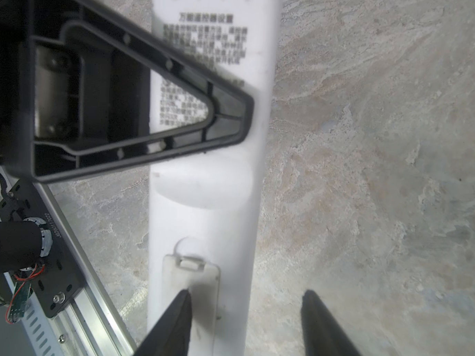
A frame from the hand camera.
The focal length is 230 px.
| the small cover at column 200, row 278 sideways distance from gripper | Left by 0.018 m. |
